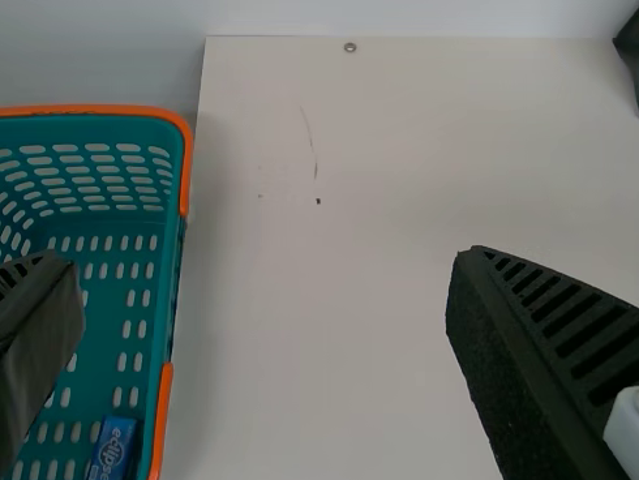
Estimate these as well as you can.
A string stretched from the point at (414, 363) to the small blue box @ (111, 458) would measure 314 mm.
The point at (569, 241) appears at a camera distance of 490 mm.
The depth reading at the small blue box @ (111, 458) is 503 mm.
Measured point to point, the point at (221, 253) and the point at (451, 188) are 236 mm apart.
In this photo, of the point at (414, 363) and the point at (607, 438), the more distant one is the point at (414, 363).
